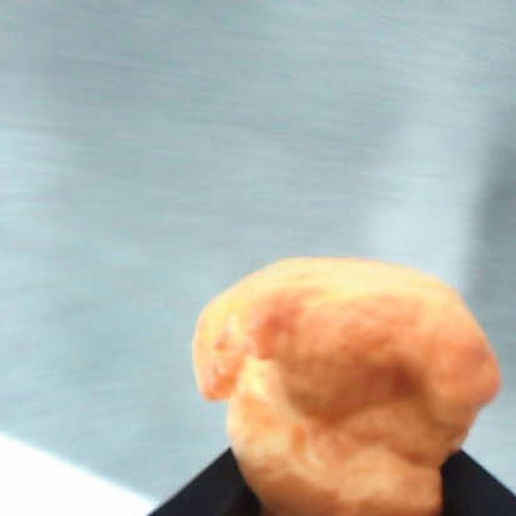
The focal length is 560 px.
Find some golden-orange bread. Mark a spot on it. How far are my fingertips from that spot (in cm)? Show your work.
Where the fingertips would meet: at (344, 432), depth ≈ 12.3 cm
Golden-orange bread: at (357, 368), depth ≈ 8.0 cm
Ahead = object depth - fingertip depth = 8.0 - 12.3 = -4.3 cm
Right of the fingertips ≈ 0.1 cm
Down from the fingertips ≈ -2.0 cm
Total distance = √(ahead² + right² + down²) = √((-4.3)² + 0.1² + (-2.0)²) = 4.7 cm
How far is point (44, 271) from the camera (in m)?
0.28
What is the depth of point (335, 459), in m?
0.08
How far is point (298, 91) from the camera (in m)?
0.23
